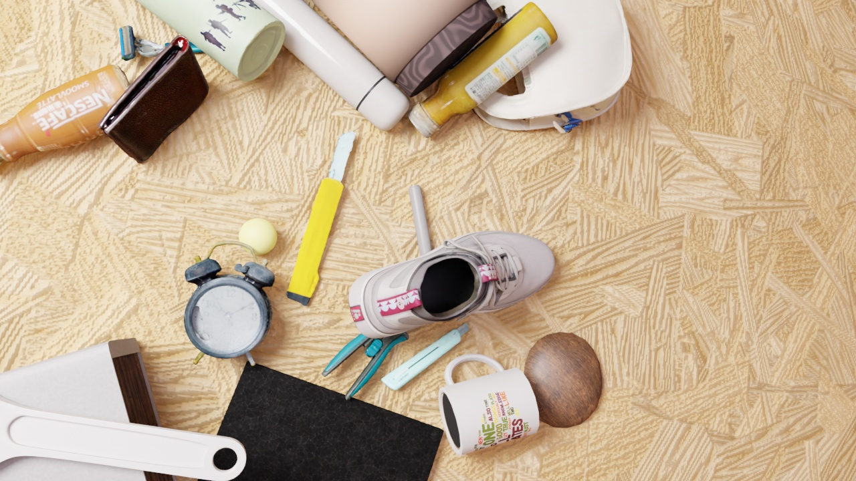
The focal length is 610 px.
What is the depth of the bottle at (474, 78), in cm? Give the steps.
Edge pixels: (416, 129), (547, 17)
True span across the view ≈ 19.7 cm
Span in the image = √((547 - 416)² + (129 - 17)²) = 172 px
Distance = focal length × true span / span in the image = 610 × 19.7 / 172 = 69.9 cm
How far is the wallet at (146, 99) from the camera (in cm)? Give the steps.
Edge pixels: (197, 60), (116, 145)
True span across the view ≈ 11.9 cm
Span in the image = √((197 - 116)² + (145 - 60)²) = 117 px
Distance = focal length × true span / span in the image = 610 × 11.9 / 117 = 62.0 cm
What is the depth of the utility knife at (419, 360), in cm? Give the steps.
Edge pixels: (386, 386), (468, 329)
True span across the view ≈ 11.4 cm
Span in the image = √((468 - 386)² + (386 - 329)²) = 100 px
Distance = focal length × true span / span in the image = 610 × 11.4 / 100 = 69.5 cm
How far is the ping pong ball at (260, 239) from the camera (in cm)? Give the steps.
Edge pixels: (242, 224), (274, 247)
True span across the view ≈ 4.2 cm
Span in the image = √((274 - 242)² + (247 - 224)²) = 39 px
Distance = focal length × true span / span in the image = 610 × 4.2 / 39 = 65.7 cm
